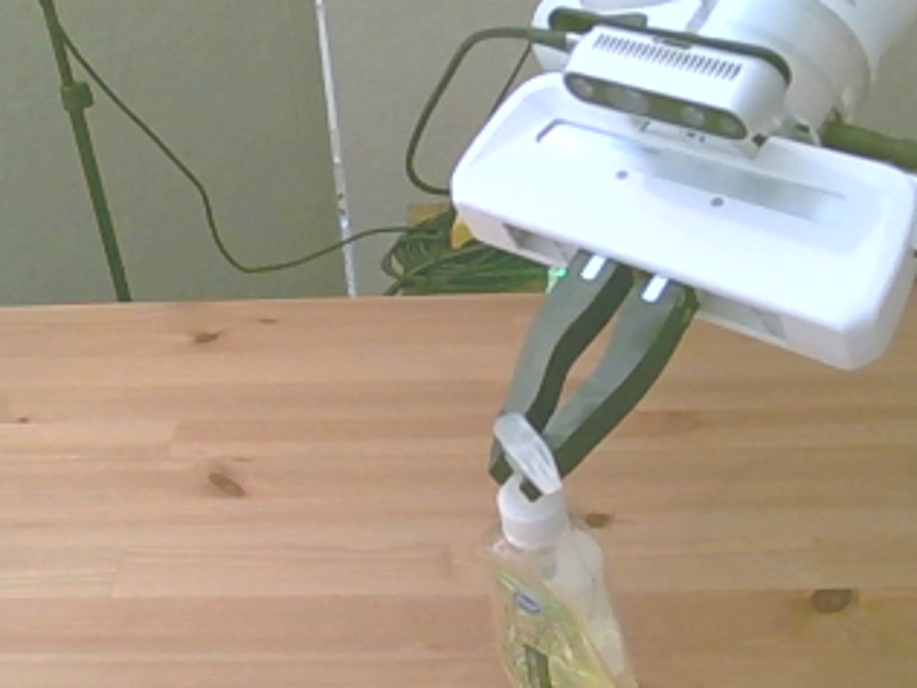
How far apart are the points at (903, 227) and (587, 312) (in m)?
0.12
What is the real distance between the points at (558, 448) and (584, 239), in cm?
8.8
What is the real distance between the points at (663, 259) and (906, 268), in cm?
9.0
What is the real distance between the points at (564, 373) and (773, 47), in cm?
15.4
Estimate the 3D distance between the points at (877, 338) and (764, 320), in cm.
4.6
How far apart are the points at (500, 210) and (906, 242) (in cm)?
16.7
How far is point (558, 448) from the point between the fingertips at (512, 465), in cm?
2.0
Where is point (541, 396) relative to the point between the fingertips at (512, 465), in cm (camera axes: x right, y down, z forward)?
1.2, -2.8, 0.1
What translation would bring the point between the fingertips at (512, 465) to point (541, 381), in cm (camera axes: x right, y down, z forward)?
1.1, -3.3, 0.0
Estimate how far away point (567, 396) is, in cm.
44.2
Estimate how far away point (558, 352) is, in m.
0.45
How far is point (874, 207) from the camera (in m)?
0.42
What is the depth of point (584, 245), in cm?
47.4
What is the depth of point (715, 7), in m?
0.47
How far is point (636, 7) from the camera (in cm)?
53.5
